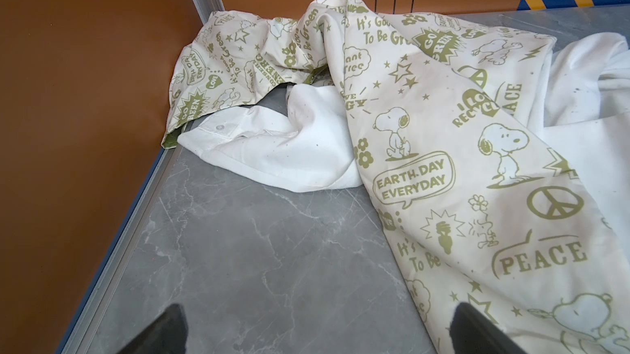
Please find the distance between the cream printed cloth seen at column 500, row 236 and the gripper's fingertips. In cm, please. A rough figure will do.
Distance is 17 cm.
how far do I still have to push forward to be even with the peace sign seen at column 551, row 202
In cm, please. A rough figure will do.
10 cm or so.
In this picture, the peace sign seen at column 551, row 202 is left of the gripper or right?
right
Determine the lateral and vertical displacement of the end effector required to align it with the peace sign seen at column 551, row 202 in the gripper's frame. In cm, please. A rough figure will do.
Shift 16 cm to the right and 2 cm down.
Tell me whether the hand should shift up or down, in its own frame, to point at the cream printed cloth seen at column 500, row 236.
Shift down.
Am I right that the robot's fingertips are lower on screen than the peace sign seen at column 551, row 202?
Yes.
